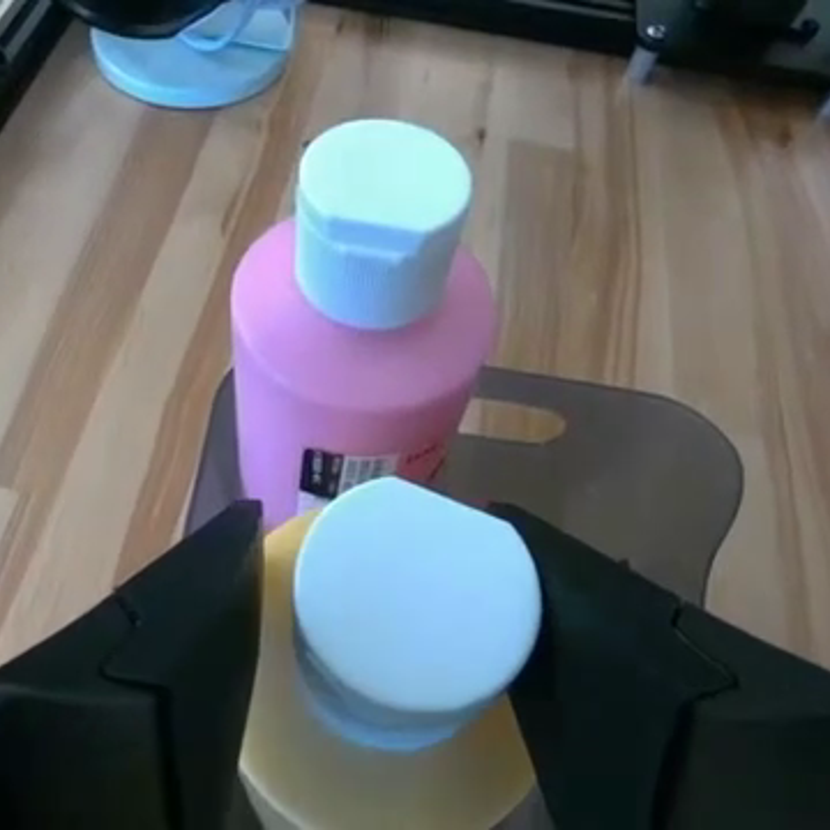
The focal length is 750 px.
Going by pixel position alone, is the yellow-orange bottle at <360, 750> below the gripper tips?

yes

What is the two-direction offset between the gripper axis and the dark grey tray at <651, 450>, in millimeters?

right 86, down 24

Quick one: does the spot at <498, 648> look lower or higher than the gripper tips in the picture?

lower

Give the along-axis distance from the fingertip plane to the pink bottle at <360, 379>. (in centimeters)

2.5

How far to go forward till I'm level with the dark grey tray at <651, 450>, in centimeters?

9.9

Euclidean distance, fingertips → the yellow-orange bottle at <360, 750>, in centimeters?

2.8

